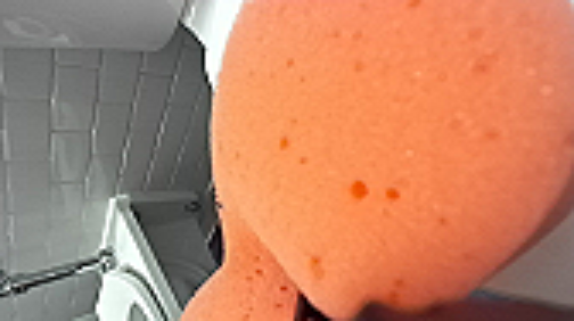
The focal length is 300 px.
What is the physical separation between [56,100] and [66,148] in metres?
0.129

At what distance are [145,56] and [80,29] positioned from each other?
242 mm

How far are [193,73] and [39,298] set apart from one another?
2.892 ft

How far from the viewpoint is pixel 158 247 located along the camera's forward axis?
961mm

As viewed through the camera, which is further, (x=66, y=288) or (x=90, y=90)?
(x=66, y=288)

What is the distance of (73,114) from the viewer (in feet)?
2.108

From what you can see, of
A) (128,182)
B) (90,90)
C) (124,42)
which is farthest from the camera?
(128,182)

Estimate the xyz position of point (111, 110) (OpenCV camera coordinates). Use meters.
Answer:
(-0.388, -0.121, 0.688)

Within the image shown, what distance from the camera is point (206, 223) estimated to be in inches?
47.51

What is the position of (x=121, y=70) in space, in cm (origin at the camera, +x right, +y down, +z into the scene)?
(-33.9, -20.1, 64.0)

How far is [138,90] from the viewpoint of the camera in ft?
2.272

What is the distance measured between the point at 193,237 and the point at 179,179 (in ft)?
0.742

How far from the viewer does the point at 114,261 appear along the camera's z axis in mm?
892

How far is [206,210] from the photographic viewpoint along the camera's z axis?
3.871ft

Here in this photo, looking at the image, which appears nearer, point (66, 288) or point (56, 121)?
point (56, 121)

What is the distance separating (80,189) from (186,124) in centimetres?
32.2

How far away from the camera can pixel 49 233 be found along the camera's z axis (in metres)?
0.810

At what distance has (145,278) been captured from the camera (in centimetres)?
76.7

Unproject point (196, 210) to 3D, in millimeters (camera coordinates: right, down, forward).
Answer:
(-299, 170, 1082)

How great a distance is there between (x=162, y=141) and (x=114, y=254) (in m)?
0.381

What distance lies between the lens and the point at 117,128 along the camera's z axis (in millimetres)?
727

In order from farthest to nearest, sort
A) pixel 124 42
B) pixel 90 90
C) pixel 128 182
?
pixel 128 182 → pixel 90 90 → pixel 124 42
